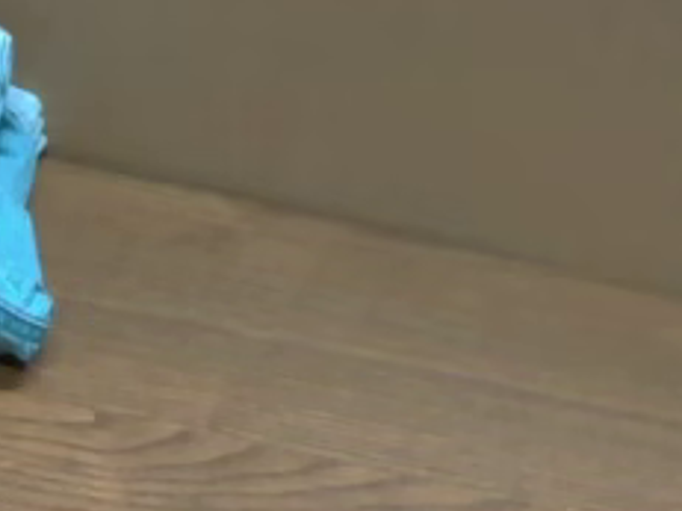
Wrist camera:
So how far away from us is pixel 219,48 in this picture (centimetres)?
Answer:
58cm
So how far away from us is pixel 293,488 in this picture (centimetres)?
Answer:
37cm
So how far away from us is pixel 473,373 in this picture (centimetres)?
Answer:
49cm
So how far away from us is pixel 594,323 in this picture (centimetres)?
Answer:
57cm
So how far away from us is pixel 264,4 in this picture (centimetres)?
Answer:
56cm
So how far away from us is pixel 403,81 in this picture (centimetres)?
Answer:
58cm
